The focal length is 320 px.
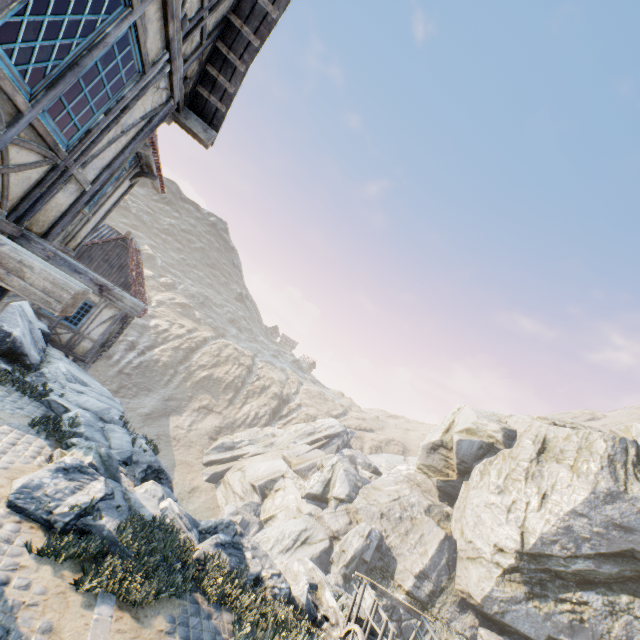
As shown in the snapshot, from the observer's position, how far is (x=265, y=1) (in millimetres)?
4609

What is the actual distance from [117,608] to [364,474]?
30785mm

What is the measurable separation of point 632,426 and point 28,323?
3680 centimetres

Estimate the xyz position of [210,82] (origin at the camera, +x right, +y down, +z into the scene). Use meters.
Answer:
(-1.79, -3.89, 5.24)

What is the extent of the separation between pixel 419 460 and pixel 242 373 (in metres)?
31.1

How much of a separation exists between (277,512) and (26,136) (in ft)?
102

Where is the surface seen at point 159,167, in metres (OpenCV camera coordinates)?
(-4.16, -3.95, 8.30)

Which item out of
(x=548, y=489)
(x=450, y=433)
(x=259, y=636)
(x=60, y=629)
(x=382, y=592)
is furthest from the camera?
(x=450, y=433)

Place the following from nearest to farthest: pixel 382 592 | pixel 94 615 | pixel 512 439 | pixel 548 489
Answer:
1. pixel 94 615
2. pixel 382 592
3. pixel 548 489
4. pixel 512 439

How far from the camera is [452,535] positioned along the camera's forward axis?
24.7m

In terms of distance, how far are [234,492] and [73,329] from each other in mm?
22597

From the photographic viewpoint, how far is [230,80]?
519cm

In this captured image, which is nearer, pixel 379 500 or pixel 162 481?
pixel 162 481

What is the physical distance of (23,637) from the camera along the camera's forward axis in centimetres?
392

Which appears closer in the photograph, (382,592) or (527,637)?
(382,592)

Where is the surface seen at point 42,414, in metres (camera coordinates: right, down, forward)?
(-7.58, 2.58, 8.74)

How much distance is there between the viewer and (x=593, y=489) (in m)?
19.8

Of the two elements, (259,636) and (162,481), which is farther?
(162,481)

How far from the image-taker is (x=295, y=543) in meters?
23.7

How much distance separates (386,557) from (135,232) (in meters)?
81.1

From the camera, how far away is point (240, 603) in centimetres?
640

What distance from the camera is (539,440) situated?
2533 cm

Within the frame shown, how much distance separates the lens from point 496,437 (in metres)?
27.8
